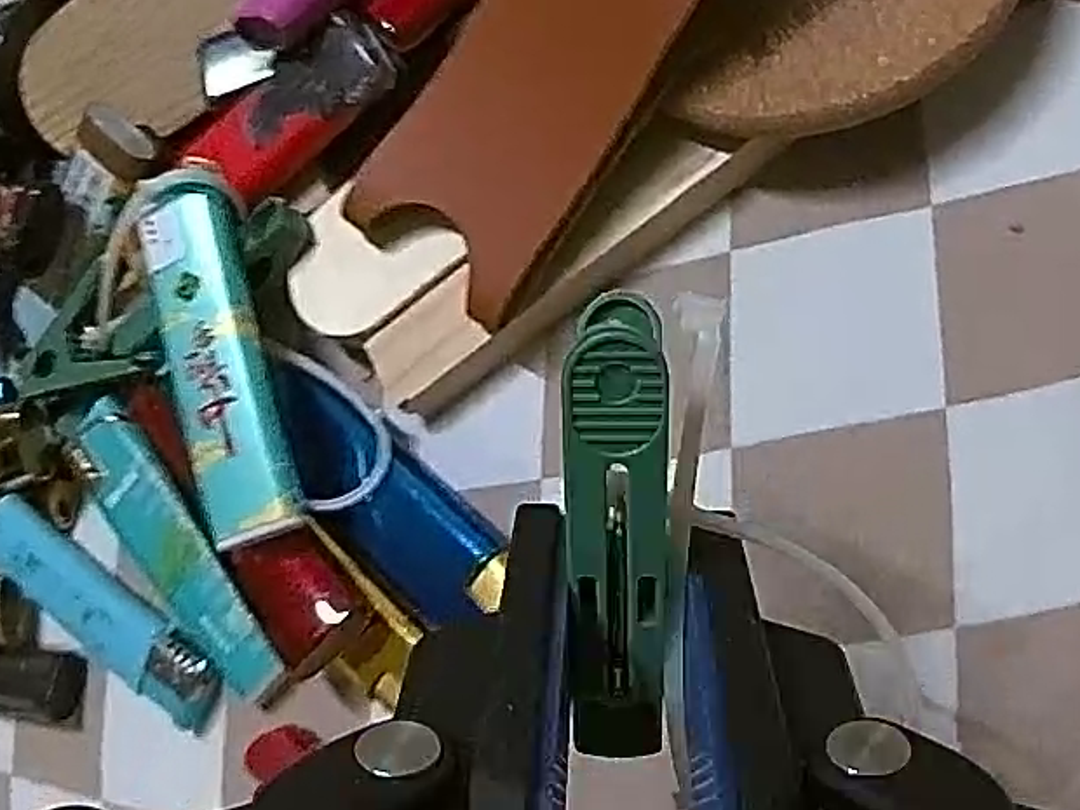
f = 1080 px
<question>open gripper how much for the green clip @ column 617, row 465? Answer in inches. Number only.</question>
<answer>0.4</answer>
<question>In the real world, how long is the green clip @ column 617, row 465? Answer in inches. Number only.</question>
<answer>2.0</answer>
